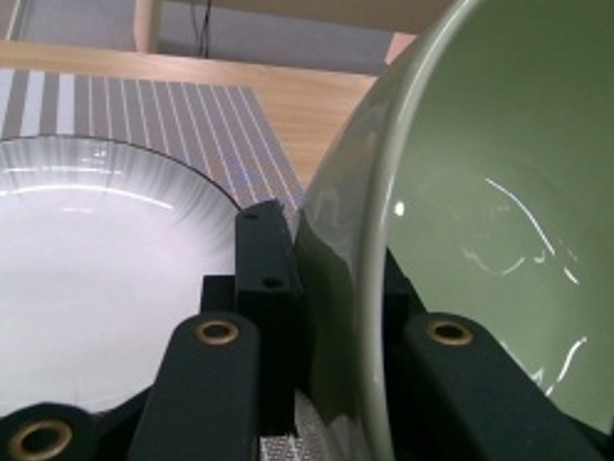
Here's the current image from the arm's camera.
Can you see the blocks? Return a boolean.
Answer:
false
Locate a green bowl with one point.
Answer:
(595, 219)
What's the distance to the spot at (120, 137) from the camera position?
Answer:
around 0.361 metres
